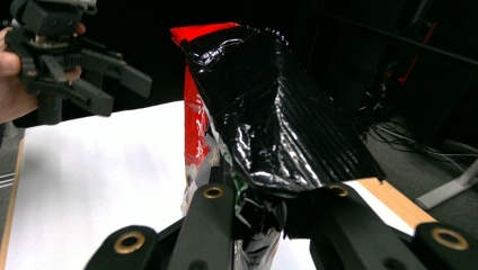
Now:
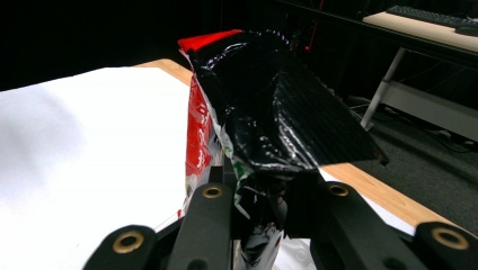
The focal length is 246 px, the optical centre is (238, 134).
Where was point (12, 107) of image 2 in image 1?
[140, 128]
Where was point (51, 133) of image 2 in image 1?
[170, 161]
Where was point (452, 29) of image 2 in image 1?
out of view
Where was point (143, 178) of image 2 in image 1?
hidden
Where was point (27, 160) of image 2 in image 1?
[152, 187]
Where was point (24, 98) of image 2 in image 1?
[148, 120]
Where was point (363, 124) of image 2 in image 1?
[465, 178]
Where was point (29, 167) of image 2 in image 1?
[154, 195]
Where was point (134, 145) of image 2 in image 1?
hidden
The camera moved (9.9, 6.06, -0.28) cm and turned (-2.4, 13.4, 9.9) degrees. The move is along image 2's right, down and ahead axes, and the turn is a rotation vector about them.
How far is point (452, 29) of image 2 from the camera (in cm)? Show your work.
Same point in image 1: out of view, so can't triangulate
Depth by eye ≈ 100.2 cm
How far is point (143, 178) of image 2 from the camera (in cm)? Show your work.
Same point in image 1: hidden, so can't triangulate
Depth by eye ≈ 34.9 cm
